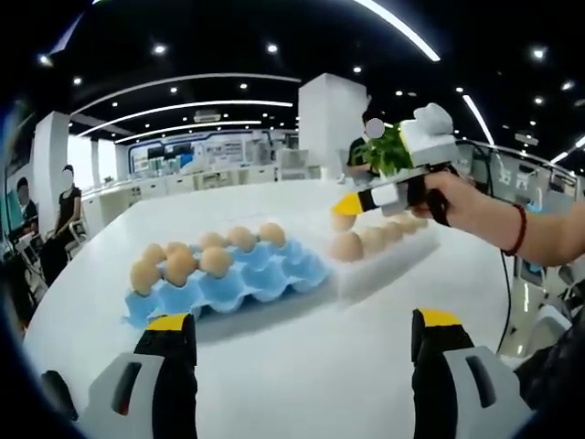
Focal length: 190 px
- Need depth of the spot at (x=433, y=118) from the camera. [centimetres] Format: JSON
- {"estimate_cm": 15.9}
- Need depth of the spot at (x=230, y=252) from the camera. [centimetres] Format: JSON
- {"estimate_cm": 24.1}
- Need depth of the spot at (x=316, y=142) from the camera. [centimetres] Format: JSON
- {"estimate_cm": 351.4}
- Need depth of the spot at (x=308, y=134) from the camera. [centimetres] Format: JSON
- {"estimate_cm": 372.2}
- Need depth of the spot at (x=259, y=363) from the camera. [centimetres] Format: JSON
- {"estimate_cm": 13.1}
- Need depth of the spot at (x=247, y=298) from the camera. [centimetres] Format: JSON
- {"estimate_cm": 21.3}
